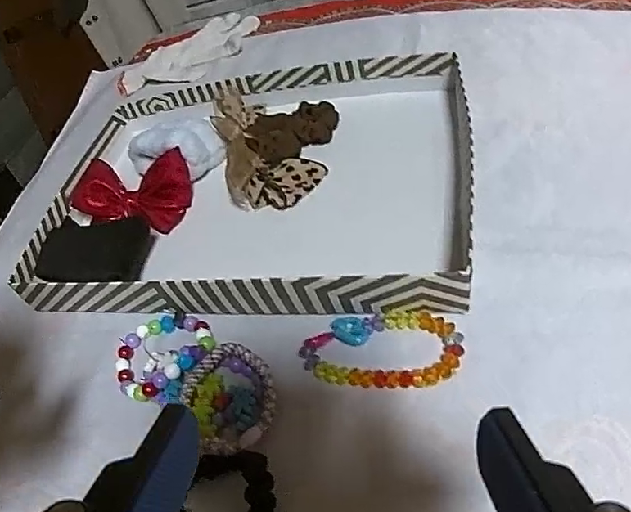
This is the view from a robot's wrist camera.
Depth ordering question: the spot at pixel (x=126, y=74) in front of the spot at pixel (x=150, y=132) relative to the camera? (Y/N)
N
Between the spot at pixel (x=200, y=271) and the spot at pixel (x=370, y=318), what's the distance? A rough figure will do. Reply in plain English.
From the spot at pixel (x=200, y=271) to the spot at pixel (x=370, y=318) it is 13 cm.
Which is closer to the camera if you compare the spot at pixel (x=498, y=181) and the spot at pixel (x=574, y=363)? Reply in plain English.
In the depth comparison of the spot at pixel (x=498, y=181) and the spot at pixel (x=574, y=363), the closer one is the spot at pixel (x=574, y=363).
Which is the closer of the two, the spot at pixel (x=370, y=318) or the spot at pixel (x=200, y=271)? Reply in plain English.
Of the spot at pixel (x=370, y=318) and the spot at pixel (x=200, y=271), the one in front from the camera's view is the spot at pixel (x=370, y=318).
